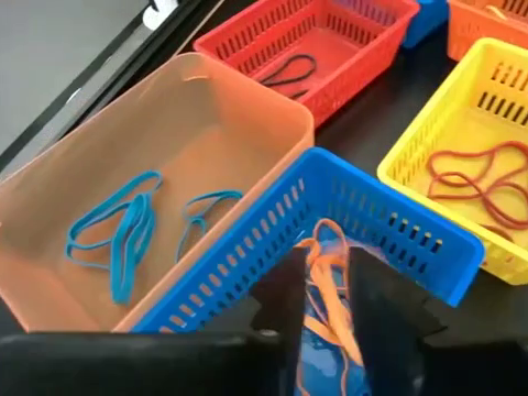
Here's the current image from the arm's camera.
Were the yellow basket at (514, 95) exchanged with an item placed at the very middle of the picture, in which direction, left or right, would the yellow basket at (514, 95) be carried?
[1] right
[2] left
[2]
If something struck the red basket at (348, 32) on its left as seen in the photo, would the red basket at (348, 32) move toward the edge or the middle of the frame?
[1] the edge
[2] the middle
[1]
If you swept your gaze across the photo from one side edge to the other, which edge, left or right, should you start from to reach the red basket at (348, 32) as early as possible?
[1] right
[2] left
[1]
